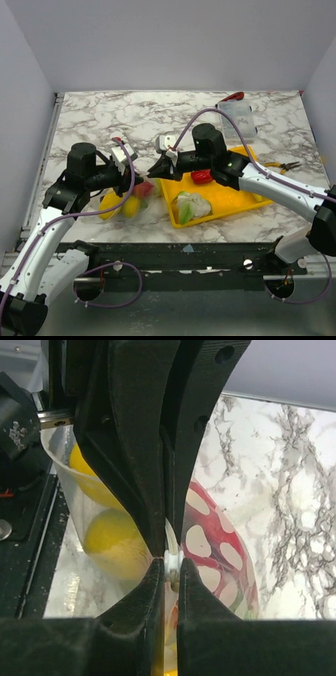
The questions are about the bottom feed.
The off-center distance of the zipper at (171, 547) from the gripper centerline is 2 millimetres to the left.
The zipper at (171, 547) sits 156 millimetres from the camera.
